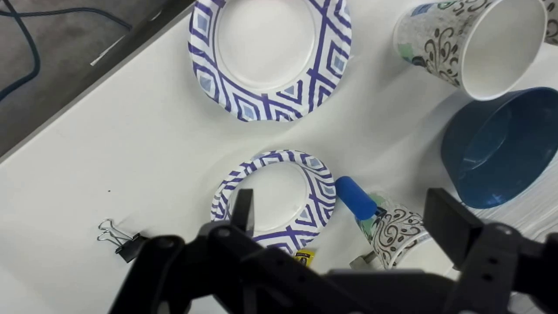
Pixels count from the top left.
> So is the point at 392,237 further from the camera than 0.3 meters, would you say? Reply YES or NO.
YES
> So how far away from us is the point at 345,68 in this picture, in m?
0.360
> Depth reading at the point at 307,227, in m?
0.422
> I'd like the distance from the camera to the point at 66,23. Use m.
0.990
